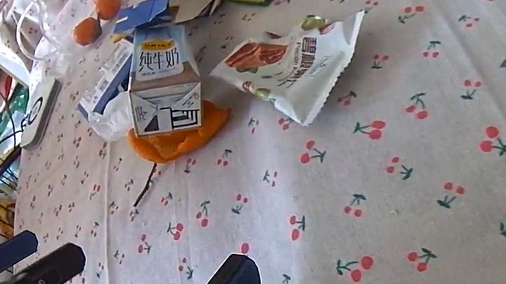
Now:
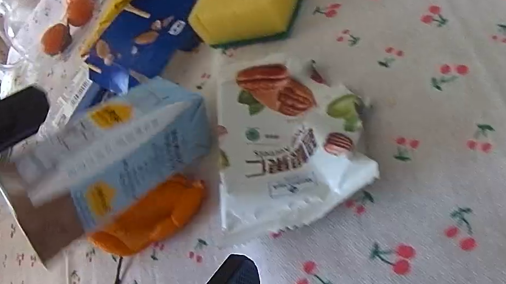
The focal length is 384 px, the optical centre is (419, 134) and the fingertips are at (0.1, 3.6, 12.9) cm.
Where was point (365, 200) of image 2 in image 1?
[350, 97]
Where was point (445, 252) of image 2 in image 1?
[406, 121]
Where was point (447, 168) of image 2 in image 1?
[408, 70]
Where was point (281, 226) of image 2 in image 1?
[289, 121]
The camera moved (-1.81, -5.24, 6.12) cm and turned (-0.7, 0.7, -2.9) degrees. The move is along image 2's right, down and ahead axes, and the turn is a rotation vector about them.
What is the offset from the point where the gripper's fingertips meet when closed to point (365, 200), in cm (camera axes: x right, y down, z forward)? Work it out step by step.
Match in image 1: (350, 97)
Lens distortion: small
Without the rotation = (350, 97) rotated by (0.7, -0.7, 2.9) degrees = (347, 89)
Shift in y = 89 - 200 = -111 px
Pixels from centre = 89 - 134 = -45 px
Depth = (focal length * move down - pixels from centre * move ahead) / shift = (384 * (-5.24) - (-45) * 6.12) / (-111) = (-2012.16 - (-275.4)) / (-111) = -1736.76 / (-111) = 15.6 cm
Right of the camera = (x - centre x) * depth / focal length = (365 - 419) * 15.6 / 384 = -2.2 cm
Down from the camera = (y - centre y) * depth / focal length = (200 - 134) * 15.6 / 384 = 2.7 cm
From the fingertips = (right, down, depth) - fingertips = (-2.2, 2.7, 15.6) - (0.1, 3.6, 12.9) = (-2.3, -0.9, 2.7) cm
Between the fingers? no
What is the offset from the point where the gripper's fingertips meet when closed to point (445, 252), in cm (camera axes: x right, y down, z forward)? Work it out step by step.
Match in image 1: (406, 121)
Lens distortion: small
Without the rotation = (406, 121) rotated by (0.7, -0.7, 2.9) degrees = (402, 116)
Shift in y = 116 - 252 = -136 px
Pixels from centre = 116 - 134 = -18 px
Depth = (focal length * move down - pixels from centre * move ahead) / shift = (384 * (-5.24) - (-18) * 6.12) / (-136) = (-2012.16 - (-110.16)) / (-136) = -1902 / (-136) = 14.0 cm
Right of the camera: about 1.0 cm
Down from the camera: about 4.5 cm
From the fingertips = (right, down, depth) - fingertips = (1.0, 4.5, 14.0) - (0.1, 3.6, 12.9) = (0.9, 0.9, 1.1) cm
Between the fingers? maybe
